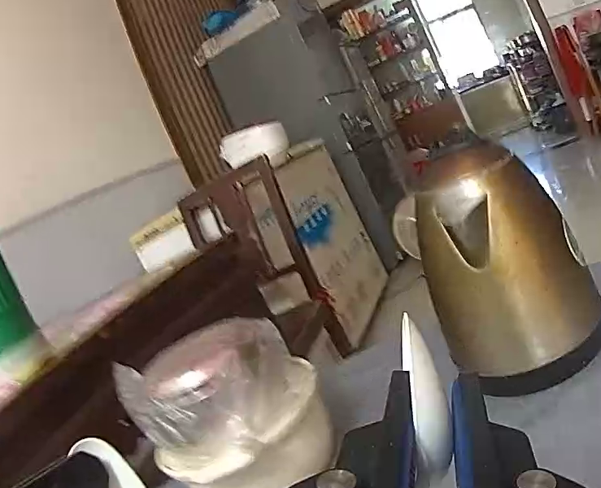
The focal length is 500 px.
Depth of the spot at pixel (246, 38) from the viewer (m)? Approx. 2.77 m
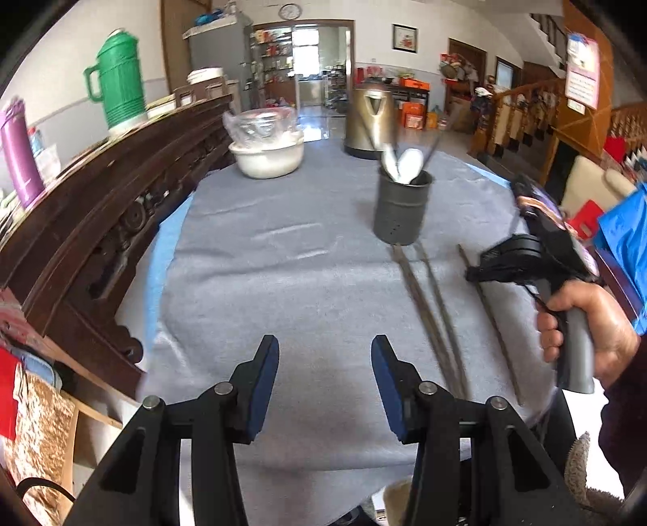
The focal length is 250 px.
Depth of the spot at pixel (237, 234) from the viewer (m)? Approx. 0.37 m
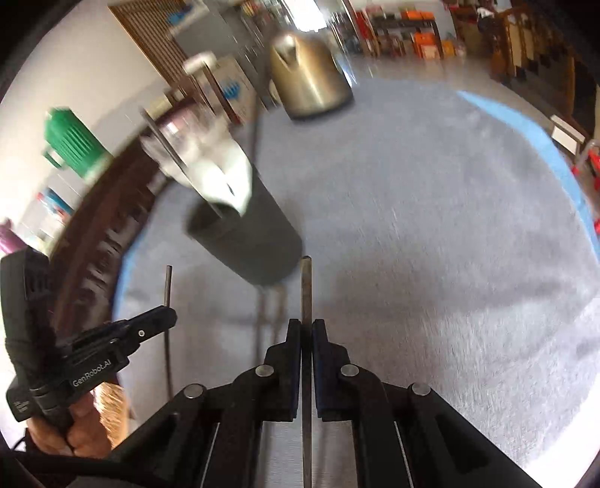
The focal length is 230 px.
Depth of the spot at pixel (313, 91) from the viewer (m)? Approx. 0.34 m
